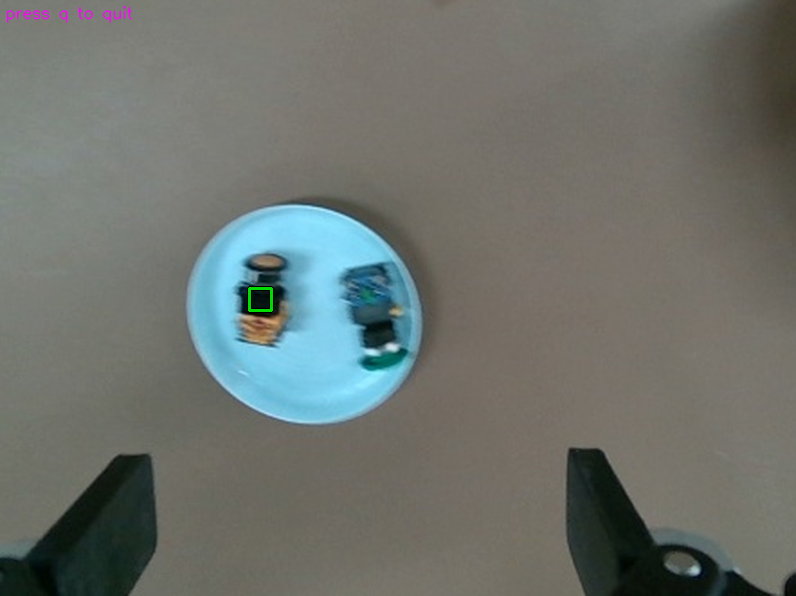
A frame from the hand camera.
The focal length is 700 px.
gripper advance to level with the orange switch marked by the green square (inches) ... 15
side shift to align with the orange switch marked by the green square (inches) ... 4 to the left
